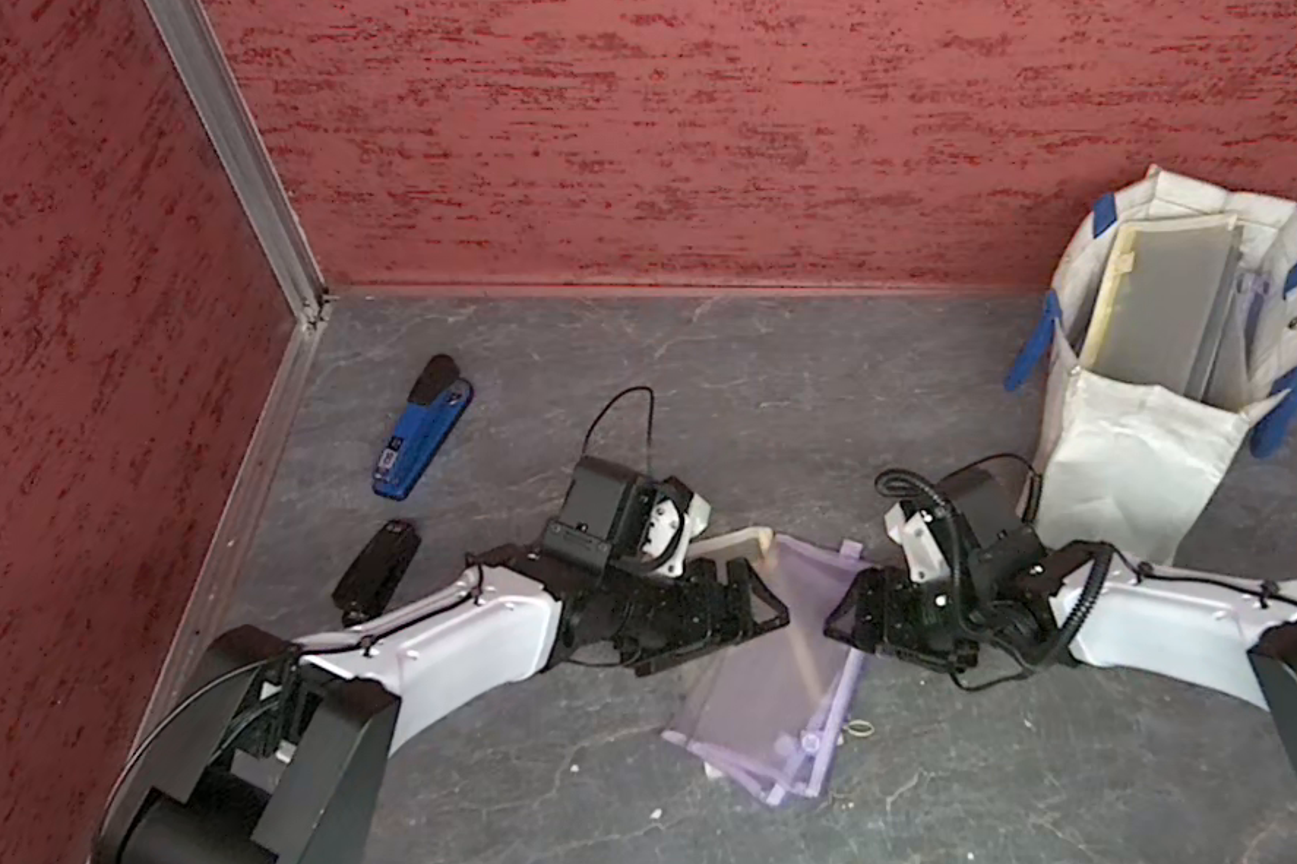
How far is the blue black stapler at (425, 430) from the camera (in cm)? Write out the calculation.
Opposite edges: (394, 497), (456, 363)
True size ~ 15.4 cm
Size in pixels = sqrt((456 - 394)**2 + (497 - 363)**2) = 148 px
Focal length ~ 1060 px
Depth = focal length * true size / size in pixels = 1060 * 15.4 / 148 = 110.3 cm
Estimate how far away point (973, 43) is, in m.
1.003
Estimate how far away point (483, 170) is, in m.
1.128
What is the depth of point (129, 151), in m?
0.926
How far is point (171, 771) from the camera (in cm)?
46.5
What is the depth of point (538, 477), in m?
1.068
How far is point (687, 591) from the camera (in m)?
0.815
